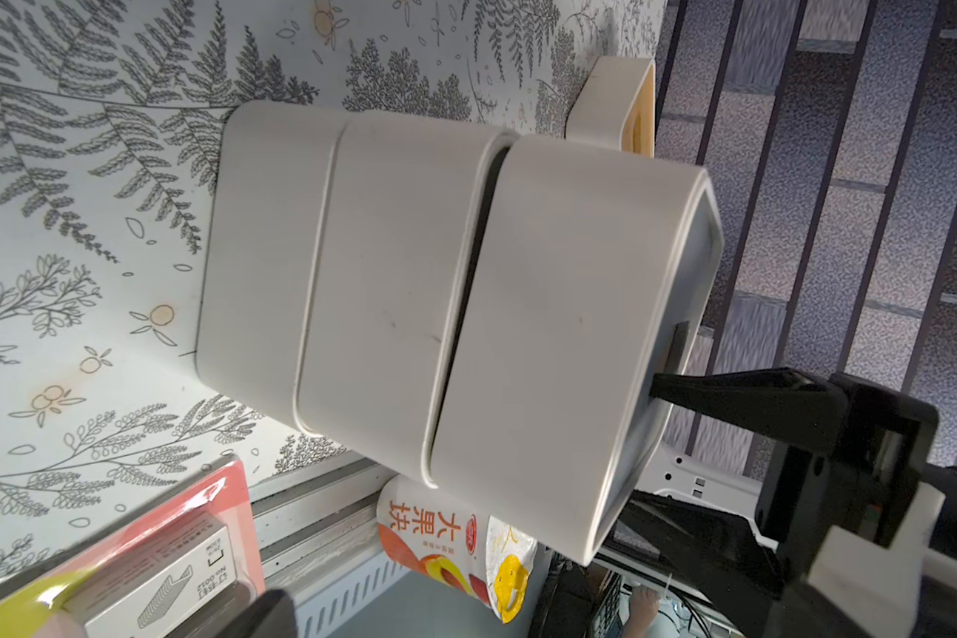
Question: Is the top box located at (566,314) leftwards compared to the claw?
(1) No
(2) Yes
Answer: 1

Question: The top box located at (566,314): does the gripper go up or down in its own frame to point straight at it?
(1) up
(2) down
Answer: 1

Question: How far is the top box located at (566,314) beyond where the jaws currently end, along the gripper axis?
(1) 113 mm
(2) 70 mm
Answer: 2

